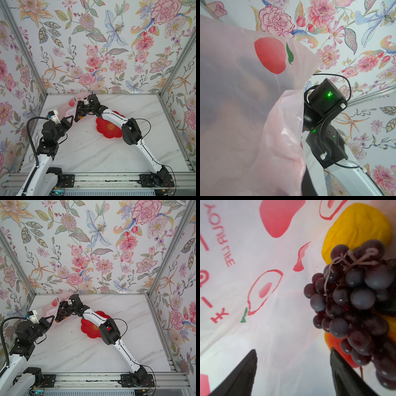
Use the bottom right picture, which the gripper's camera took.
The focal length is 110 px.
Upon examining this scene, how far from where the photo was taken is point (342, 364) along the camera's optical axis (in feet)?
0.251

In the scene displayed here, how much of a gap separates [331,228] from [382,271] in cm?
8.8

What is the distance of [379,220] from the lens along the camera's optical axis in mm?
114

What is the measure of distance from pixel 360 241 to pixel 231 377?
158 millimetres

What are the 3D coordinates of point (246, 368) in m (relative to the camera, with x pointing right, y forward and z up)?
(-0.035, 0.075, -0.044)

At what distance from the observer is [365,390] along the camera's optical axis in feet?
0.195

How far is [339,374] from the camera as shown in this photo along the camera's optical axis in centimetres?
8.1

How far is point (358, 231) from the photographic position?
0.118 m

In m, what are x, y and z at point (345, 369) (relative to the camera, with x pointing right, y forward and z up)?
(0.030, 0.072, -0.042)

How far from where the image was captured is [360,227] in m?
0.117

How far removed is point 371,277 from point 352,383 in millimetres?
70

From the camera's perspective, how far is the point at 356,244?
0.404 ft

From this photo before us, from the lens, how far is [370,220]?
11.5 cm

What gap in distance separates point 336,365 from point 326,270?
8.6 centimetres

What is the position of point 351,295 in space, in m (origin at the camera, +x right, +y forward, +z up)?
(0.048, 0.102, 0.003)

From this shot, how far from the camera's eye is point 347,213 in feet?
0.395
